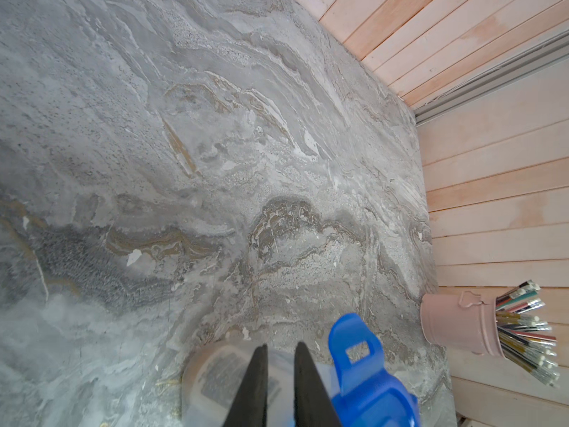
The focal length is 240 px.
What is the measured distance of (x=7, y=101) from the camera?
0.484 feet

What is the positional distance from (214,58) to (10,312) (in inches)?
9.94

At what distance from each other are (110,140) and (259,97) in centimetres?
16.5

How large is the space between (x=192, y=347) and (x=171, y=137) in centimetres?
16.7

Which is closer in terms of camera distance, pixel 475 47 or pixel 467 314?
pixel 467 314

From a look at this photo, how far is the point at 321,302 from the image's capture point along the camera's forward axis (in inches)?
11.50

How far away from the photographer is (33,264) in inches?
5.58

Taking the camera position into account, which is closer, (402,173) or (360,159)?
(360,159)

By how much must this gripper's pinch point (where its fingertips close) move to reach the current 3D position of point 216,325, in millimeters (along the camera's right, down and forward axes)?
(-58, 39, 111)

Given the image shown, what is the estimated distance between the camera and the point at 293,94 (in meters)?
0.325

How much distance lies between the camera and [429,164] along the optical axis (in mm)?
645

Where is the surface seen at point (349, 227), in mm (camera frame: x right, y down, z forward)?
(96, 21, 357)

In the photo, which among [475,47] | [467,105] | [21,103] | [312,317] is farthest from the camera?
[467,105]

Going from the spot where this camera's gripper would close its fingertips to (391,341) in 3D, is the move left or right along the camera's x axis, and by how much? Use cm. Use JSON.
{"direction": "right", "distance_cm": 17.0}

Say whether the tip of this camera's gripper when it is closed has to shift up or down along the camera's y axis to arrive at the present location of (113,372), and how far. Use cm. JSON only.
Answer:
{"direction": "down", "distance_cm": 4.7}

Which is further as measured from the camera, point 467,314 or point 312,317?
point 467,314

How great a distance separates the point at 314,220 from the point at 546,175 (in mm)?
525

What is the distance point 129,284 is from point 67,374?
57 millimetres

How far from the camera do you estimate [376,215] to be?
1.352ft

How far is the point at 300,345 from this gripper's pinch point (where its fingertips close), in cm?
0.9

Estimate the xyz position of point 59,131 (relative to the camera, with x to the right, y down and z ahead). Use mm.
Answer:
(-153, -52, 161)

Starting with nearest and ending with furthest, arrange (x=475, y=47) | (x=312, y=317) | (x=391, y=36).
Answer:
(x=312, y=317) < (x=391, y=36) < (x=475, y=47)

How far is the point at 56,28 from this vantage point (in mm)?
170

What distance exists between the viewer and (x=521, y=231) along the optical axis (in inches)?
20.02

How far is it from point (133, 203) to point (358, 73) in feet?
1.463

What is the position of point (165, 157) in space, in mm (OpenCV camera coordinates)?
(-102, -44, 203)

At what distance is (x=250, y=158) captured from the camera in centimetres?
26.1
